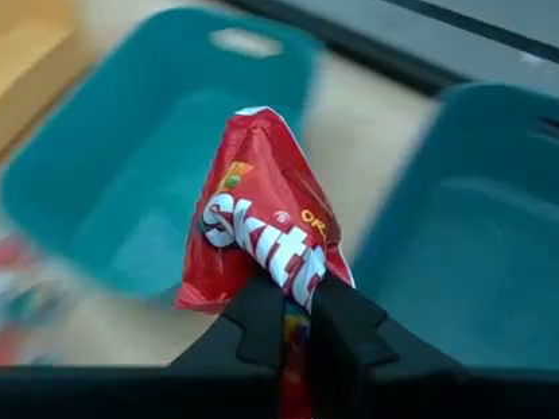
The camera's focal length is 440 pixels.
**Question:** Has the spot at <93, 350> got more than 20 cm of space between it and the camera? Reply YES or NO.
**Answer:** YES

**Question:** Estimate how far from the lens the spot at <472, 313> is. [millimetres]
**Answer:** 270 mm

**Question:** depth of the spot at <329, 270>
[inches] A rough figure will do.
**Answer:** 4 in

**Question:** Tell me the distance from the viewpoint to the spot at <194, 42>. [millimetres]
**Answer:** 334 mm

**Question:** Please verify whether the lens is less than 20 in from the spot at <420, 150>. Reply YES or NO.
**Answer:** YES

